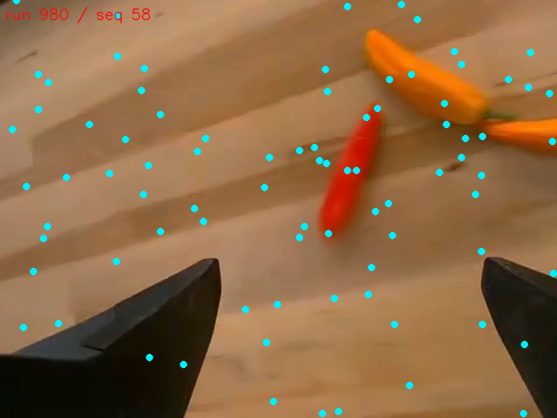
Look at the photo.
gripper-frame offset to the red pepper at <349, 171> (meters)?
Left 0.000 m / up 0.017 m / forward 0.054 m
